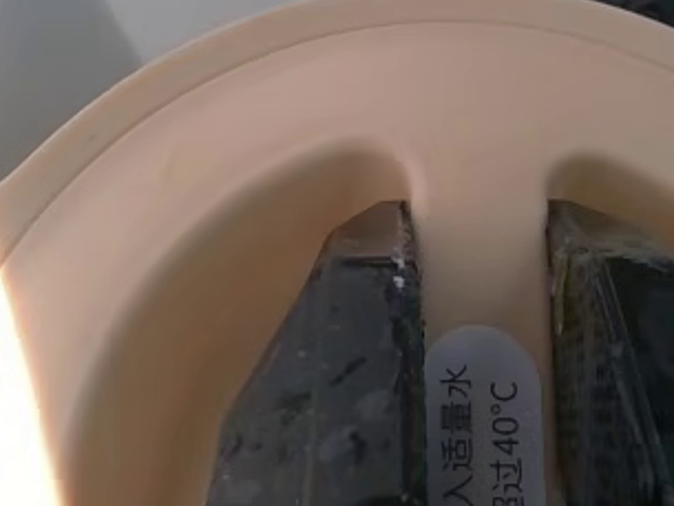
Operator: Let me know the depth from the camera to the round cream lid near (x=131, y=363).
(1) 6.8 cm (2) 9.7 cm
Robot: 2
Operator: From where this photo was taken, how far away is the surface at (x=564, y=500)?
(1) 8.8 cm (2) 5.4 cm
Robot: 1
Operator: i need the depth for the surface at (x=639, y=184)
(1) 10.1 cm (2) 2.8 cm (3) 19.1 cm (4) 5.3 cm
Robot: 1
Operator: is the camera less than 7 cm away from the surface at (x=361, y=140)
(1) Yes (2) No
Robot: 2
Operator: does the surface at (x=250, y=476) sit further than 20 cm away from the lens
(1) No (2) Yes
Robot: 1
